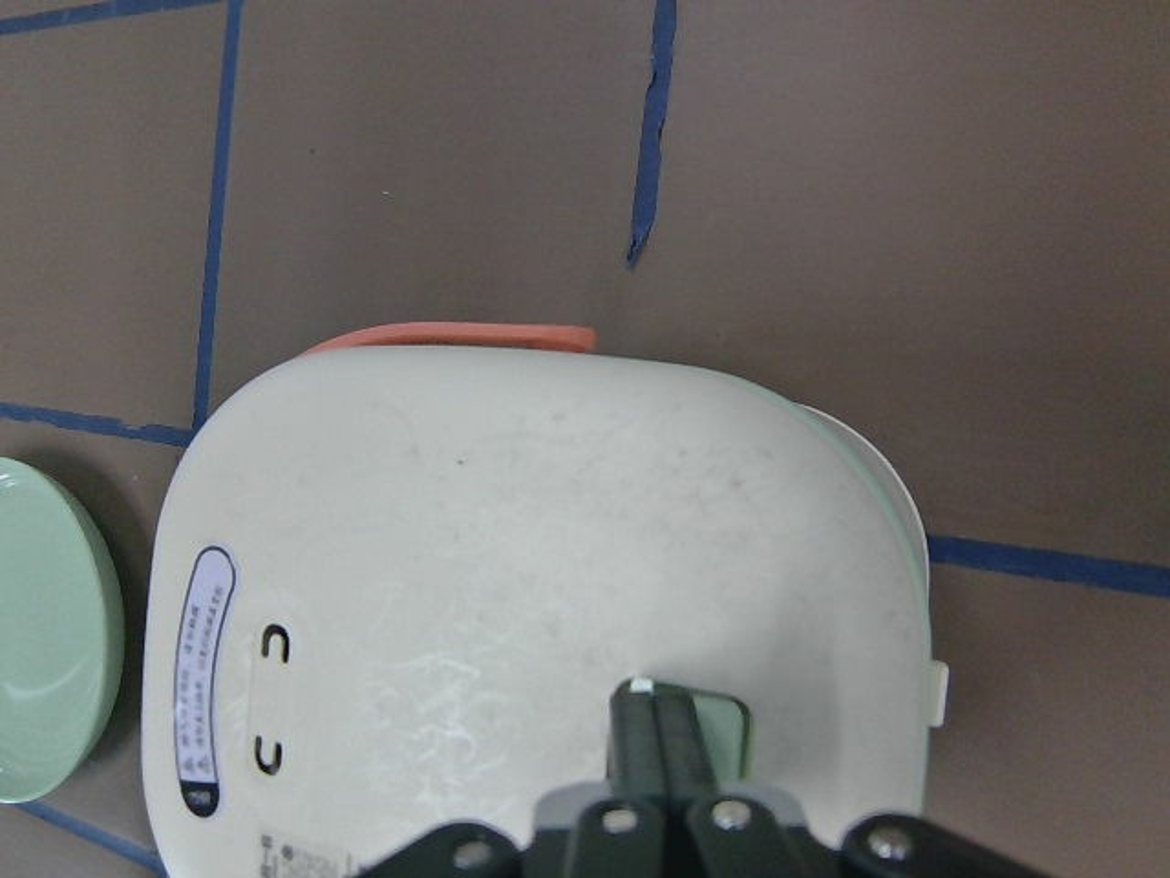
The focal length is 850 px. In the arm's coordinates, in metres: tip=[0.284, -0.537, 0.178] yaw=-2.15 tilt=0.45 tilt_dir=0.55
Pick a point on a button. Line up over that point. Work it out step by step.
Button: pixel (724, 721)
Spot straight below the gripper: (814, 617)
Error right in the image ≈ 0.016 m, after correcting for the viewing angle (in raw pixels, the point is left of the landing spot)
Error up in the image ≈ 0.007 m, after correcting for the viewing angle (in raw pixels, the point is below the landing spot)
Image right, in the arm's axes = (cos(yaw), sin(yaw)) = (cos(-2.15), sin(-2.15)) = (-0.547, -0.837)
Image up, in the arm's axes = (-sin(yaw), cos(yaw)) = (0.837, -0.547)
Move = error right · image right + error up · image up = 0.016 · (-0.547, -0.837) + 0.007 · (0.837, -0.547) = (-0.003, -0.017) m
Target = tip + move = (0.284, -0.537) + (-0.003, -0.017) = (0.281, -0.554) m
Length of the move = √((-0.003)² + (-0.017)²) = 0.017 m
Lined up already (within 0.02 m)? 0.017 < 0.02, so yes
